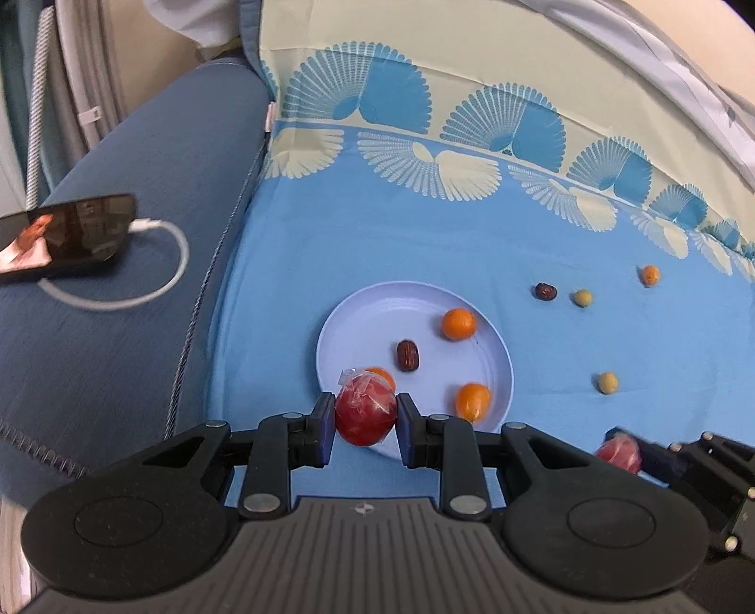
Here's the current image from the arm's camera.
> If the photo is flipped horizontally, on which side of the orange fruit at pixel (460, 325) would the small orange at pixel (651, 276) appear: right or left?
Left
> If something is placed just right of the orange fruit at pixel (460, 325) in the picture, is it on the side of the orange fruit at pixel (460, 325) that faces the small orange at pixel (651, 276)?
Yes
